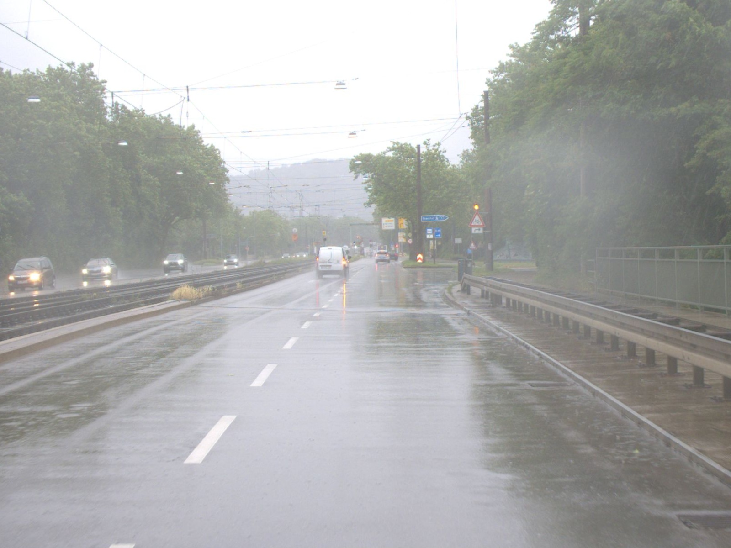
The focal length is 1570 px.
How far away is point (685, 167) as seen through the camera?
4417 cm

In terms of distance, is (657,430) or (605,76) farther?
(605,76)

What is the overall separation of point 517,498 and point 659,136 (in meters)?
36.0

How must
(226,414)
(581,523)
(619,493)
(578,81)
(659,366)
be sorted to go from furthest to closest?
(578,81)
(659,366)
(226,414)
(619,493)
(581,523)

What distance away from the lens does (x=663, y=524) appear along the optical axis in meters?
8.66

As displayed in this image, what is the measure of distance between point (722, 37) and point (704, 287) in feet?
31.9

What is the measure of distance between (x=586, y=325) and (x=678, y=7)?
17.4m

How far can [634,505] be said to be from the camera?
9.29 m

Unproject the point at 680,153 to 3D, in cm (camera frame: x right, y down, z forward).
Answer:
(1053, -401, 5229)

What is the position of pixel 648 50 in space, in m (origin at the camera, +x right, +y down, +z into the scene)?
(7.66, -6.04, 42.32)

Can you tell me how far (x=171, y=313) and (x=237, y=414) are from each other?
20607 millimetres

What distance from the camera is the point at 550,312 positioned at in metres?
30.1

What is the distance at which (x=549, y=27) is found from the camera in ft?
155

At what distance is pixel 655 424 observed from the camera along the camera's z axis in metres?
13.3

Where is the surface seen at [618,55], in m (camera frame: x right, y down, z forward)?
(6.74, -5.80, 41.64)

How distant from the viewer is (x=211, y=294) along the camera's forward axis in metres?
44.7

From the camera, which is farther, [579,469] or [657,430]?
[657,430]

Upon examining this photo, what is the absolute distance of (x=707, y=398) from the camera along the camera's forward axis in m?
14.3

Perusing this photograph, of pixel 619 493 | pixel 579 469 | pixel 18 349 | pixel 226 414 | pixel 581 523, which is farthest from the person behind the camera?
pixel 18 349

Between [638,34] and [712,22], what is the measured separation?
313 cm

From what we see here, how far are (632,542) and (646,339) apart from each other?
888 cm

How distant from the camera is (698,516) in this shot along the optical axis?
352 inches
